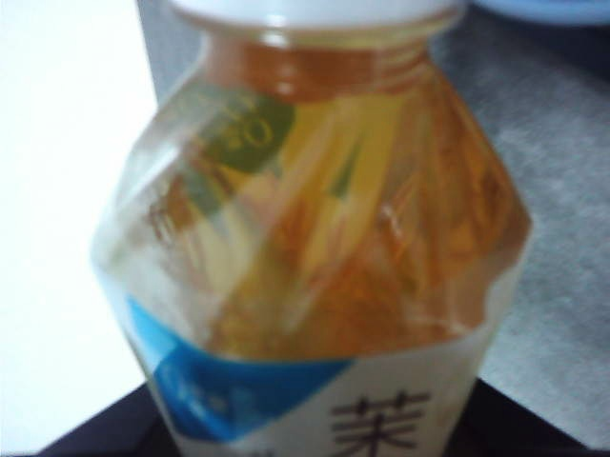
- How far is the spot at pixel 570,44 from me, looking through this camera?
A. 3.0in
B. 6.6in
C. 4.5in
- B
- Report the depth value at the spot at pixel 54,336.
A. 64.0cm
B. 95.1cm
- A
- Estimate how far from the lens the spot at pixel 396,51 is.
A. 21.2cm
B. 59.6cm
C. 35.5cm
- A
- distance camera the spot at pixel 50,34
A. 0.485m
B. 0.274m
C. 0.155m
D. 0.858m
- A
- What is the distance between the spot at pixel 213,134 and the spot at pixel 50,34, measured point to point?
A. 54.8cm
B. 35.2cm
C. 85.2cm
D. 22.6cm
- B
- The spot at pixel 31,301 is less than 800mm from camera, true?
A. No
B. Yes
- B
